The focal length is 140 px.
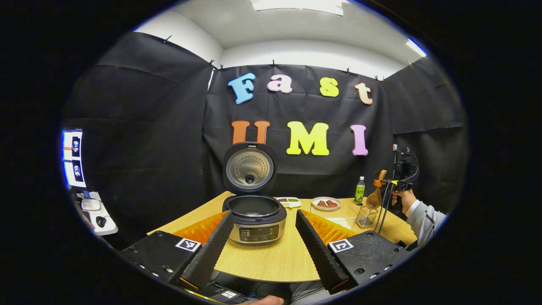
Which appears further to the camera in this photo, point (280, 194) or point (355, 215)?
point (280, 194)

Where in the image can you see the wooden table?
(275, 259)

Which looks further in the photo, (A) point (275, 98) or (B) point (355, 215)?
(A) point (275, 98)

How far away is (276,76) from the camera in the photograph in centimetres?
105.0

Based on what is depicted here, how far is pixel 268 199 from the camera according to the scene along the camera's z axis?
52.5 centimetres

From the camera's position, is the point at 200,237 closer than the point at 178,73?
Yes

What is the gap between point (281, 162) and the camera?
3.397 feet

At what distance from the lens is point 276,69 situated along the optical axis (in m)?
1.052

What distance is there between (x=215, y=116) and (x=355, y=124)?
3.917 feet

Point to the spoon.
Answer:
(376, 198)

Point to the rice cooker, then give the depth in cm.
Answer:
[256,220], 36.4 cm

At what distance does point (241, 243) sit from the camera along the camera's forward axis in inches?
14.24

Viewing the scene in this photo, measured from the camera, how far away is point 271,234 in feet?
1.214

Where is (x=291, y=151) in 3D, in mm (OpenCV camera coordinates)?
(167, -34, 1025)

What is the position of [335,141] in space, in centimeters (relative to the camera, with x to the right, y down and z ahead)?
(52.6, -12.3, 97.8)

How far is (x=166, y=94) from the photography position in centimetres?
66.0

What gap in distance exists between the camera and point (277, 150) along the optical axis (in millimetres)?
1041

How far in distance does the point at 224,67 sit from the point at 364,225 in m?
1.983

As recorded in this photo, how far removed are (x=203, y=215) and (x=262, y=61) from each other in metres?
1.677

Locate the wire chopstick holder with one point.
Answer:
(366,217)

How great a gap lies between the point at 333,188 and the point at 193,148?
46.17 inches
